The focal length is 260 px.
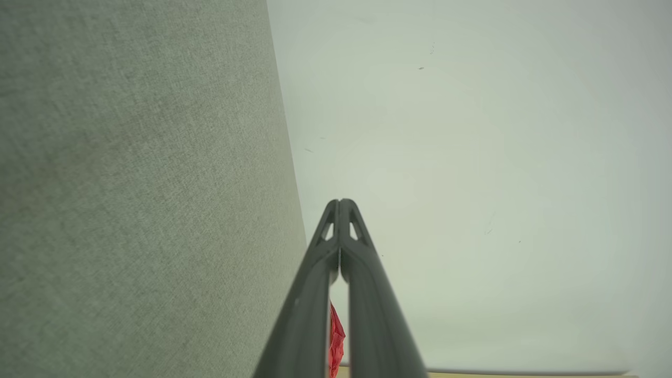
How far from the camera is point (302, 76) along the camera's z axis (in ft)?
1.650

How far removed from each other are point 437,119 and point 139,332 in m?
0.531

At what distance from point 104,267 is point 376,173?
49.3cm

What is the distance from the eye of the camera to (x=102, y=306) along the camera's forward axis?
12.7 cm

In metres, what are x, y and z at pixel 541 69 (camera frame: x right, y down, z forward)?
(0.364, -0.233, 0.432)

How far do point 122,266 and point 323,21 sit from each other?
496mm

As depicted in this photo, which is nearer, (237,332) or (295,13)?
(237,332)

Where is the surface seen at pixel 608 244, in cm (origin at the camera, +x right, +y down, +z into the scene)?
(64.3, 10.5, 56.3)

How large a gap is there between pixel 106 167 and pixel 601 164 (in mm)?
751

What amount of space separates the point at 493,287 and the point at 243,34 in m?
0.777

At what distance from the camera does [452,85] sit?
46.8cm

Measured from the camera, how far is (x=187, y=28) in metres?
0.181

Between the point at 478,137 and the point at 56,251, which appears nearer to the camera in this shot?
the point at 56,251

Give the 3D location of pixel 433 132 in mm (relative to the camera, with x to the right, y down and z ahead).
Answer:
(195, -137, 509)

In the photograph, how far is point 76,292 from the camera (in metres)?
0.114

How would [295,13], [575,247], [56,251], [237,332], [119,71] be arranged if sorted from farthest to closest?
[575,247] > [295,13] > [237,332] > [119,71] > [56,251]

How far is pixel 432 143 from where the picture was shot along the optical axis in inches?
20.43

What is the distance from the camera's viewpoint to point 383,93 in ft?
1.610

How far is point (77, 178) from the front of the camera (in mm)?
113

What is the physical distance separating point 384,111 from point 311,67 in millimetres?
168

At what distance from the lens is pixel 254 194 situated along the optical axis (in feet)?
1.002

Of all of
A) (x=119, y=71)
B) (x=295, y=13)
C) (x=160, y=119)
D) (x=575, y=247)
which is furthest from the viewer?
(x=575, y=247)

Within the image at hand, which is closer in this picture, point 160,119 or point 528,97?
point 160,119
